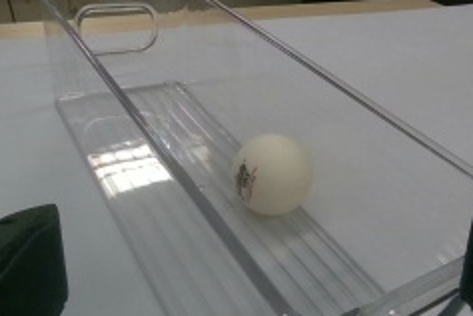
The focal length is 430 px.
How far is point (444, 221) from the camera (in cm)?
17.0
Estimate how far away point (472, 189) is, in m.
0.155
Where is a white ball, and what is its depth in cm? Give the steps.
Pixel: (274, 169)
Edge pixels: (273, 135), (273, 215)
Size in the image = 215 - 135 = 80 px
Real size ≈ 3.8 cm
Distance from the camera = focal length * real size / size in the image = 430 * 3.8 / 80 = 20.4 cm
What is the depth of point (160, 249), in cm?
20.1
